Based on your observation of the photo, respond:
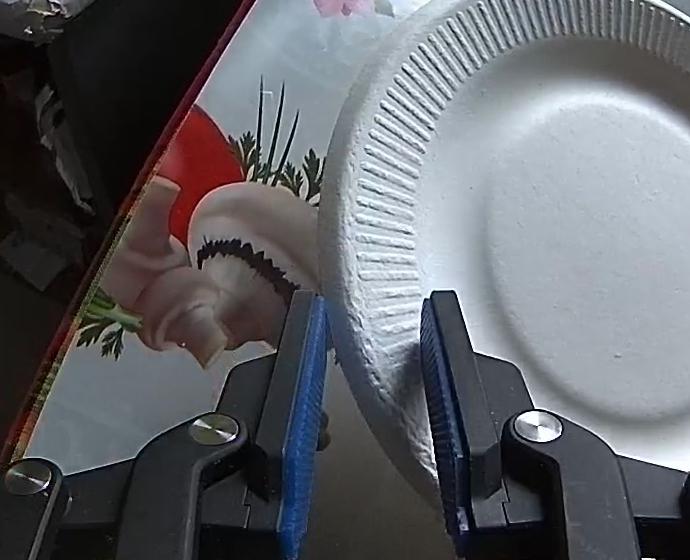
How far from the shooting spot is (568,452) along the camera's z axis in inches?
3.08

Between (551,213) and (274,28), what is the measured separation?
11.4cm

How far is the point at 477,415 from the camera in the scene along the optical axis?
0.088 meters

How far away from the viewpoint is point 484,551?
74mm

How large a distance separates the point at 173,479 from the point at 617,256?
0.412 ft

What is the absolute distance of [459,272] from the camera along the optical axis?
0.143m

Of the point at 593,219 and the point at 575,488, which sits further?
the point at 593,219

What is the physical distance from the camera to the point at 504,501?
7.6 cm

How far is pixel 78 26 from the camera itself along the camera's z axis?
0.837ft

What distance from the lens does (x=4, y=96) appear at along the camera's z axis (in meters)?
0.499

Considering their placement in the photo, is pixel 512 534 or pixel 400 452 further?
pixel 400 452

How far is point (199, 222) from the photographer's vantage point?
6.92 inches

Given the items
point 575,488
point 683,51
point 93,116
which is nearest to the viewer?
point 575,488

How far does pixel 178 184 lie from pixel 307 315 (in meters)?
0.078

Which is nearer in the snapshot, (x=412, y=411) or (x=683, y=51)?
(x=412, y=411)

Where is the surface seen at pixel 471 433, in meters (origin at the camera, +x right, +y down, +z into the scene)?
(0.017, 0.022, 0.083)

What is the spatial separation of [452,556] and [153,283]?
111 mm

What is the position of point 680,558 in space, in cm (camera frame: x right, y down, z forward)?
(4.4, 4.0, 6.9)

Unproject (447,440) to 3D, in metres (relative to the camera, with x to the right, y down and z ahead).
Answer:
(0.015, 0.024, 0.087)

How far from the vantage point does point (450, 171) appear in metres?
0.149

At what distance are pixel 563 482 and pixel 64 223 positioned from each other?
1.678 feet

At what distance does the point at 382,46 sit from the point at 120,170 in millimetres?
294

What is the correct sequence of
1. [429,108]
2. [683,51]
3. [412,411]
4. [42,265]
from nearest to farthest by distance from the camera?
[412,411], [429,108], [683,51], [42,265]
